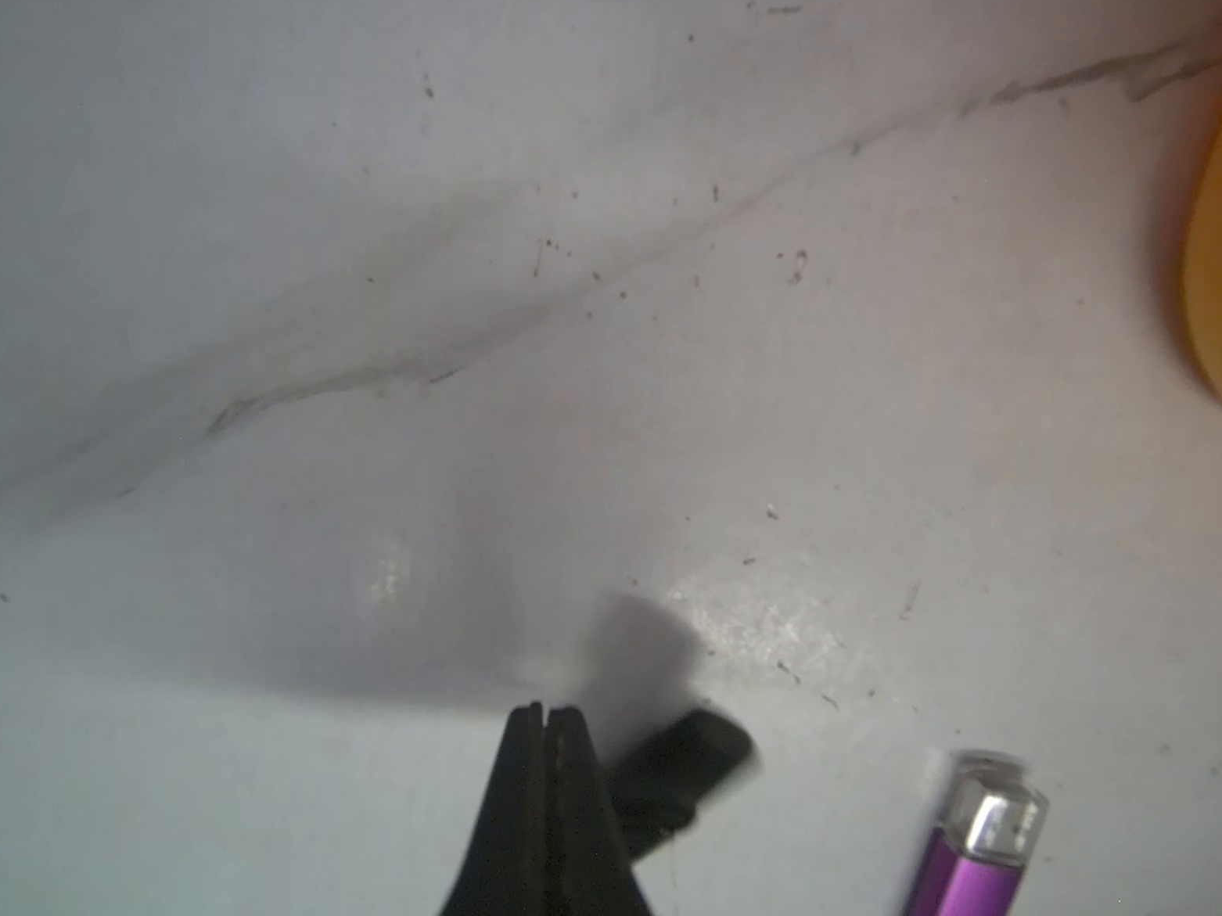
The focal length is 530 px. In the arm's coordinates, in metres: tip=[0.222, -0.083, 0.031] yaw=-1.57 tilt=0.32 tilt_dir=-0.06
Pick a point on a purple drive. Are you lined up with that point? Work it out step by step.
Purple drive: pixel (985, 835)
Where the gripper would land: (552, 678)
Gap right in the image ≈ 0.093 m
Gap up in the image ≈ -0.032 m
Image right, in the arm's axes = (cos(yaw), sin(yaw)) = (cos(-1.57), sin(-1.57)) = (0.001, -1.000)
Image up, in the arm's axes = (-sin(yaw), cos(yaw)) = (1.000, 0.001)
Move = gap right × image right + gap up × image up = 0.093 × (0.001, -1.000) + (-0.032) × (1.000, 0.001) = (-0.032, -0.093) m
New position = tip + move = (0.222, -0.083) + (-0.032, -0.093) = (0.190, -0.176) m
Length of the move = √((-0.032)² + (-0.093)²) = 0.098 m
Lined up (within 0.02 m)? 0.098 ≥ 0.02, so no
